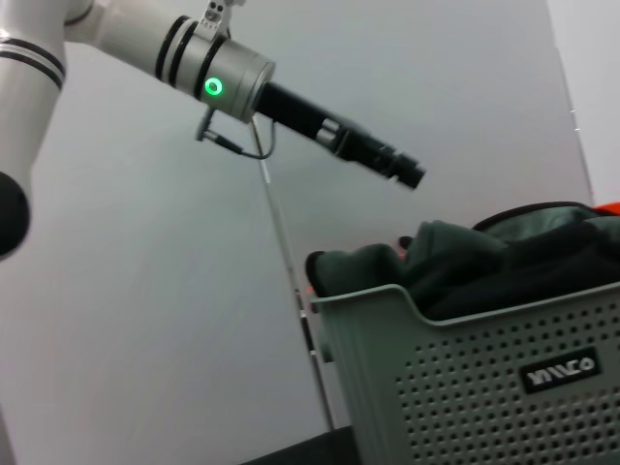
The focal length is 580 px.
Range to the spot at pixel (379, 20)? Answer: Approx. 72.8 centimetres
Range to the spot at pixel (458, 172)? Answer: Approx. 74.2 centimetres
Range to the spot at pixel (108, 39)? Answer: Approx. 51.4 centimetres
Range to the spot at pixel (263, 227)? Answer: Approx. 71.4 centimetres
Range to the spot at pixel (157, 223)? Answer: Approx. 70.4 centimetres
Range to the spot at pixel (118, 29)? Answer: Approx. 50.9 centimetres
